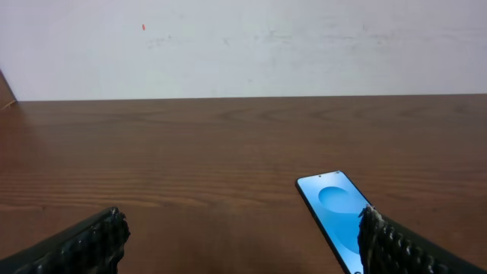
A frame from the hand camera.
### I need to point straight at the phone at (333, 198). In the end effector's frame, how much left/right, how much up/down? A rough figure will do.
It's 112 mm right and 136 mm down.

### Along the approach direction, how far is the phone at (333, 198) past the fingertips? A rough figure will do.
Still 178 mm.

